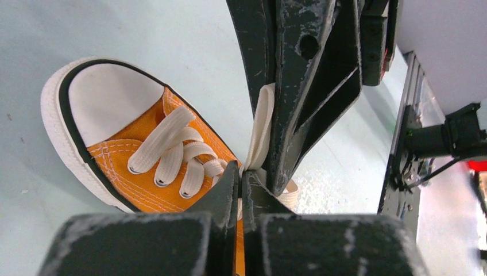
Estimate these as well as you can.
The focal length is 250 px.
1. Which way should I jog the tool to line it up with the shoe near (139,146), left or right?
Left.
